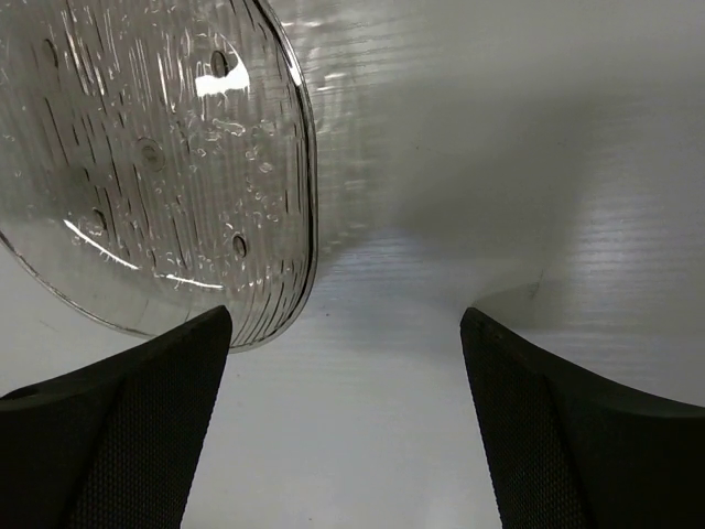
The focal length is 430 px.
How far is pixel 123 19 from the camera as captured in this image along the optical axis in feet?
0.423

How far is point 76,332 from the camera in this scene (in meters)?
0.223

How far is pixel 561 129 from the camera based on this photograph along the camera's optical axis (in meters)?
0.111

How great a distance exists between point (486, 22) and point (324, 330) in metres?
0.116

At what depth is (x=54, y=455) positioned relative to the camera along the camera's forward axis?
0.064 m

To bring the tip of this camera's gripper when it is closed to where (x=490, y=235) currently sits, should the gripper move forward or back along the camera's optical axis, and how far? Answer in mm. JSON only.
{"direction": "back", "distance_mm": 19}

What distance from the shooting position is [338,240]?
14.7cm

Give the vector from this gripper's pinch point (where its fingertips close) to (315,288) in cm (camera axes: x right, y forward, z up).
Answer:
(-1.1, 1.1, 0.9)

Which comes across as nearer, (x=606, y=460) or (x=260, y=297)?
(x=606, y=460)

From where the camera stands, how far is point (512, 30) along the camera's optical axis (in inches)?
4.06

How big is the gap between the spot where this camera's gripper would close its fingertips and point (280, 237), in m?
0.036

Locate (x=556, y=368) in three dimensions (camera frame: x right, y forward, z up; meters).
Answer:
(0.041, 0.090, -0.023)

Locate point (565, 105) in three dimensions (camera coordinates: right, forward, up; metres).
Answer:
(0.051, 0.108, 0.039)

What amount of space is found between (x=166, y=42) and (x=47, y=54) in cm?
4.9

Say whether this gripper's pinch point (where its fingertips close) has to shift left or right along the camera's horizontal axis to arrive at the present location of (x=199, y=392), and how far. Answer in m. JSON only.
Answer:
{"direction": "left", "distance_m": 0.040}

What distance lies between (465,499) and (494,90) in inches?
6.90

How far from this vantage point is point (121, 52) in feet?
0.442

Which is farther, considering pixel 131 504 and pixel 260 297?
pixel 260 297

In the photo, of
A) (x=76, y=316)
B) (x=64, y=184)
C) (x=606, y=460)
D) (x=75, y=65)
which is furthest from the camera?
(x=76, y=316)

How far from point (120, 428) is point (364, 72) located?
0.102 meters

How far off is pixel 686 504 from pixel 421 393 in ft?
0.407

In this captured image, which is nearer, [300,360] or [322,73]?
[322,73]

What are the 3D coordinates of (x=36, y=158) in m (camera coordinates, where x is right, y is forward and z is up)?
(-0.127, 0.167, 0.040)

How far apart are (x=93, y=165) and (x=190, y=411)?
10.5 cm

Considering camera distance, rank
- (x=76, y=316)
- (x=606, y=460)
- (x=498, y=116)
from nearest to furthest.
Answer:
(x=606, y=460) → (x=498, y=116) → (x=76, y=316)

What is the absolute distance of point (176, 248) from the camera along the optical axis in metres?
0.169

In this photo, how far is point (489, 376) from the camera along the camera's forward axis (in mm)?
115
